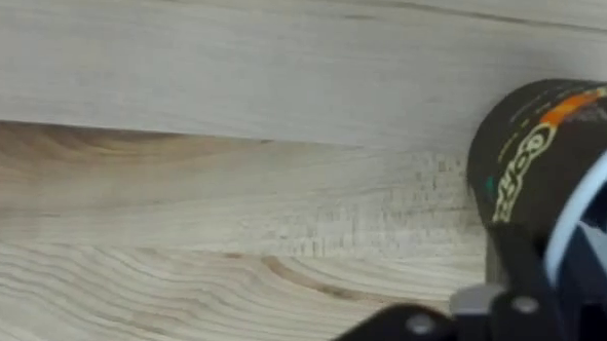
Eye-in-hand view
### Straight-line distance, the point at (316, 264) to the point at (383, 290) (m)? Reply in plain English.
Between the point at (316, 264) and the point at (383, 290), the distance is 0.026 m.

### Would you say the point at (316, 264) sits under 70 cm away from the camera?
Yes.

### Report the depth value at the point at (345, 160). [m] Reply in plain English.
The point at (345, 160) lies at roughly 0.259 m from the camera.

